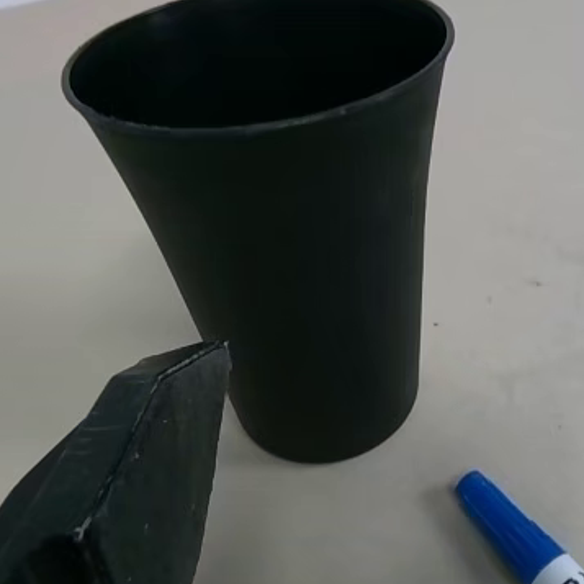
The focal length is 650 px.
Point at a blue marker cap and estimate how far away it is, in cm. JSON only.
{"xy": [516, 535], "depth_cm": 15.5}
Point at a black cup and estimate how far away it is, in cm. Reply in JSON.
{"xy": [269, 198], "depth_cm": 12.0}
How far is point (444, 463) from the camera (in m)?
0.18
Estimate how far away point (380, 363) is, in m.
0.17
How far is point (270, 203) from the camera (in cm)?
12.1
